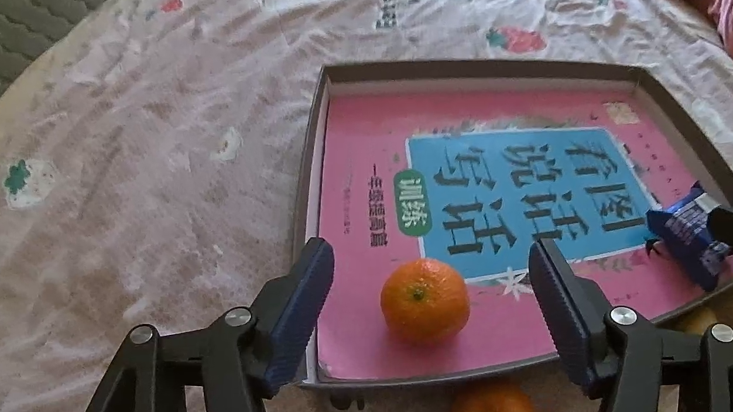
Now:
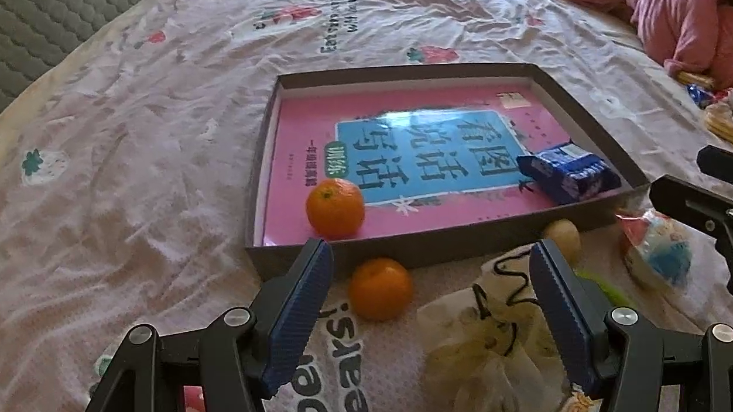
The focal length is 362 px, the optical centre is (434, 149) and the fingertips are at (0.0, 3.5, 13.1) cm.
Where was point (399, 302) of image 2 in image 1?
out of view
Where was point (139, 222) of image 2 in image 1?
[138, 287]
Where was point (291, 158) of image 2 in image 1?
[348, 196]
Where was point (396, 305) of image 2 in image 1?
out of view
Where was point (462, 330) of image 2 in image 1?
out of view
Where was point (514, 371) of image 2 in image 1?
out of view
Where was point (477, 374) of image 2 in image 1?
out of view
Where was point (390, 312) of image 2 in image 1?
out of view
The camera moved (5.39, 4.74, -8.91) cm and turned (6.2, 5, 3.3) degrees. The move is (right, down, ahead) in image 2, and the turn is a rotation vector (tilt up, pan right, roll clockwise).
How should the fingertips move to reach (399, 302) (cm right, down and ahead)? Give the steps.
Same point in image 1: out of view, so can't triangulate
Depth ≈ 19.1 cm
Right of the camera ≈ -2.0 cm
Down from the camera ≈ 8.6 cm
Offset = (right, down, depth) - fingertips = (-2.0, 8.6, 19.1) - (0.0, 3.5, 13.1) = (-2.0, 5.1, 6.0) cm
Between the fingers? no
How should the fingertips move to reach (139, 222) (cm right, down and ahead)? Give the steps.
Same point in image 1: (138, 287)
Lens distortion: too large to triangulate
Depth ≈ 20.5 cm
Right of the camera ≈ -22.8 cm
Down from the camera ≈ 5.6 cm
Offset = (right, down, depth) - fingertips = (-22.8, 5.6, 20.5) - (0.0, 3.5, 13.1) = (-22.8, 2.1, 7.4) cm
Between the fingers? no
